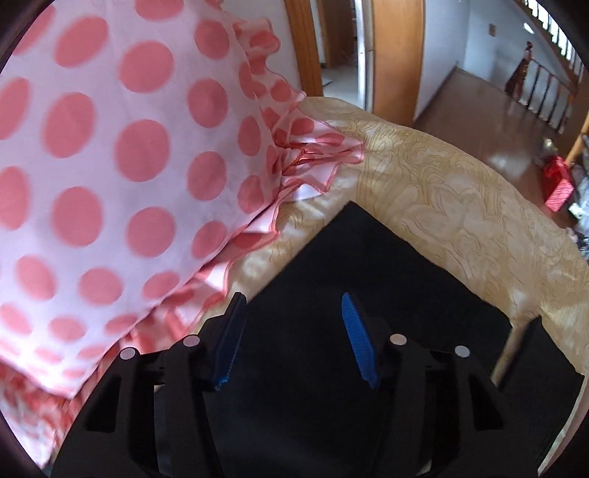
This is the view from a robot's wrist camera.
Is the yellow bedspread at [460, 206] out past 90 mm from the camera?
yes
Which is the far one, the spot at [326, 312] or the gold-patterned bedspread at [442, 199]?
gold-patterned bedspread at [442, 199]
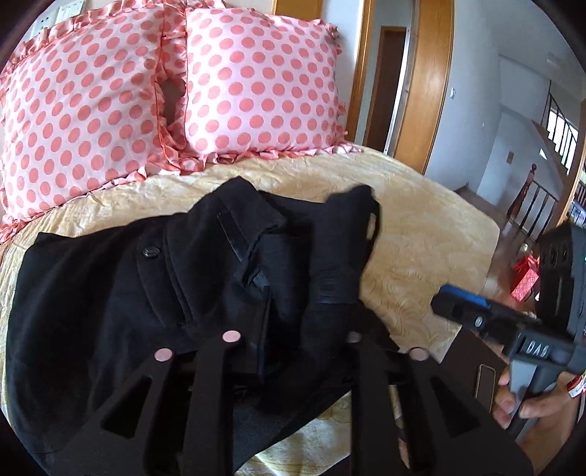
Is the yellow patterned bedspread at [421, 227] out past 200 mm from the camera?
yes
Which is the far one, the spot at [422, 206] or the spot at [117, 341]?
spot at [422, 206]
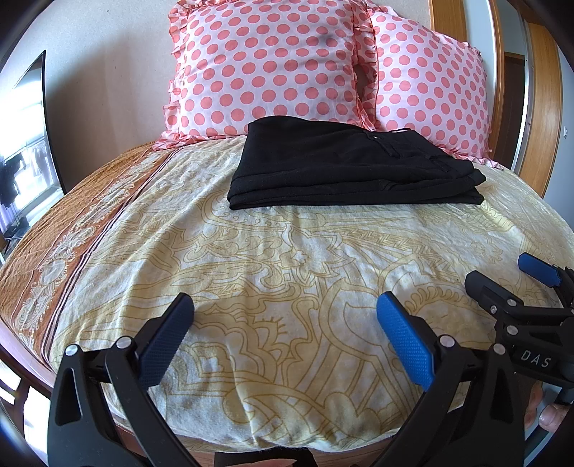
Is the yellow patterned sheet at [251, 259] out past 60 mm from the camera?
yes
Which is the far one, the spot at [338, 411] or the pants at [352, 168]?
pants at [352, 168]
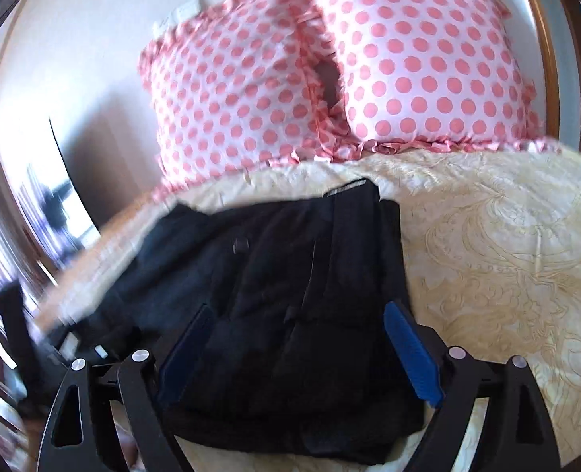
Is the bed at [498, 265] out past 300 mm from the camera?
no
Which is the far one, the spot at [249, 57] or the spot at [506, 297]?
spot at [249, 57]
